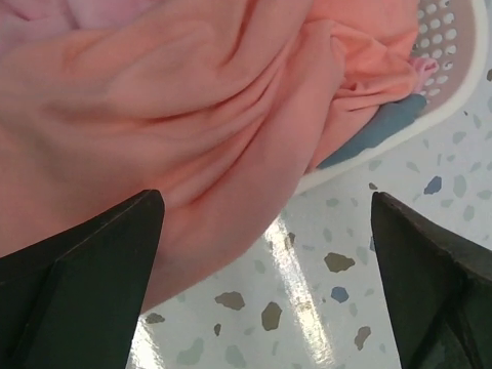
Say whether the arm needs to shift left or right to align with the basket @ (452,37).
right

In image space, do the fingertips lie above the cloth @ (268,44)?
no

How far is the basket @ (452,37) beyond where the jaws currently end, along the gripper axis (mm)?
159

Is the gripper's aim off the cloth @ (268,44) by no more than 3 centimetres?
yes

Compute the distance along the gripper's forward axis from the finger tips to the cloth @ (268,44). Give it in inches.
3.2

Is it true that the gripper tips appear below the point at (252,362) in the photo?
no

